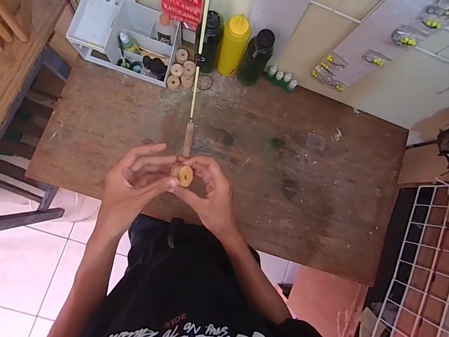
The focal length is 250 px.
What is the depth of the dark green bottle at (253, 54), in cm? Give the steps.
Endpoints: (268, 29), (244, 85)
Real size ~ 15.4 cm
Size in pixels = sqrt((268 - 244)**2 + (85 - 29)**2) = 61 px
Distance = focal length * real size / size in pixels = 250 * 15.4 / 61 = 63.1 cm
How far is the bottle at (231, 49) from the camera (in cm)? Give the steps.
Endpoints: (241, 14), (227, 76)
Real size ~ 16.0 cm
Size in pixels = sqrt((241 - 227)**2 + (76 - 14)**2) = 64 px
Distance = focal length * real size / size in pixels = 250 * 16.0 / 64 = 62.5 cm
